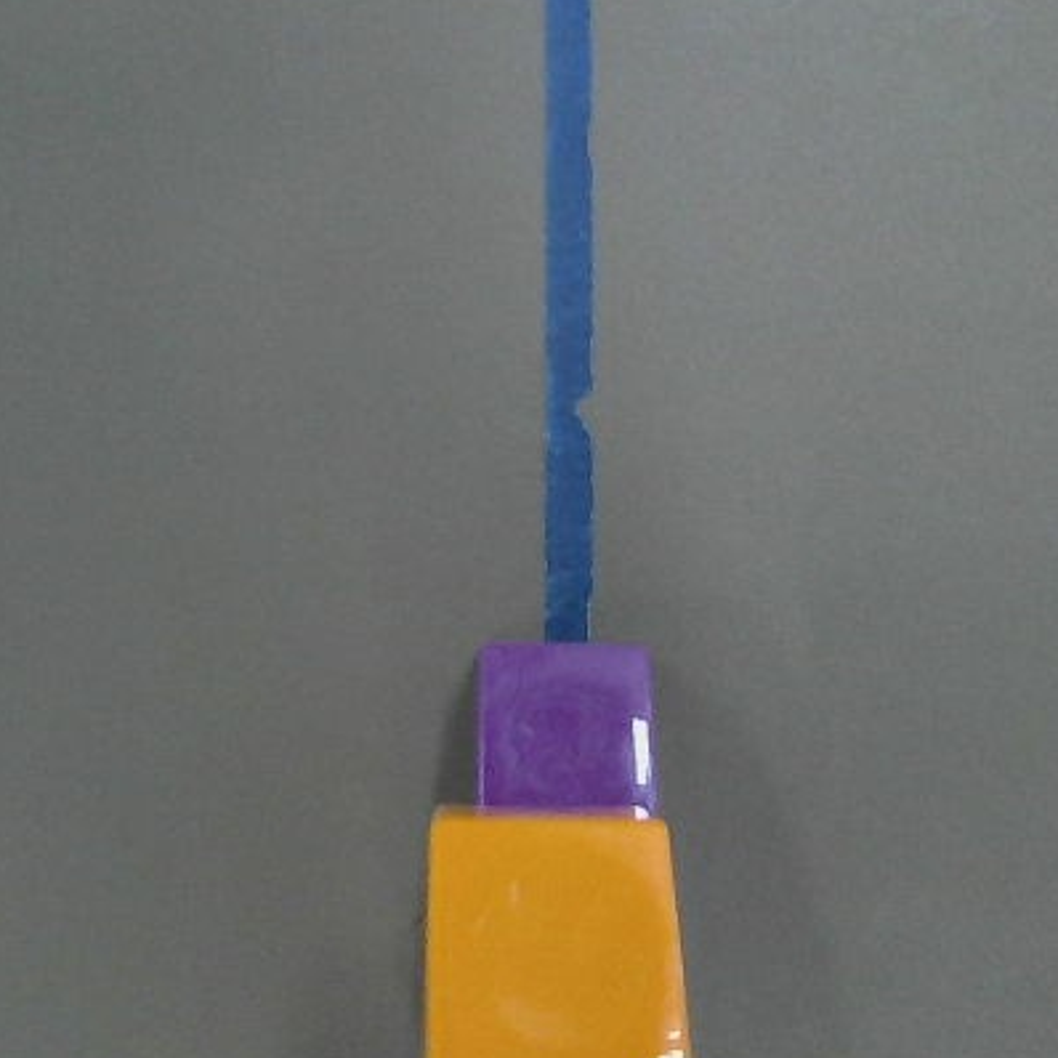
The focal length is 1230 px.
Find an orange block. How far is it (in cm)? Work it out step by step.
Location: (554, 1000)
Edge pixels: (426, 971), (681, 971)
Apparent size = 681 − 426 = 255 px
Physical size ≈ 3.7 cm
Depth = focal length × physical size ÷ apparent size = 1230 × 3.7 ÷ 255 = 17.8 cm
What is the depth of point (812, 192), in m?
0.255
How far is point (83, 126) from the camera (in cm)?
26.2
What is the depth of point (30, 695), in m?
0.248
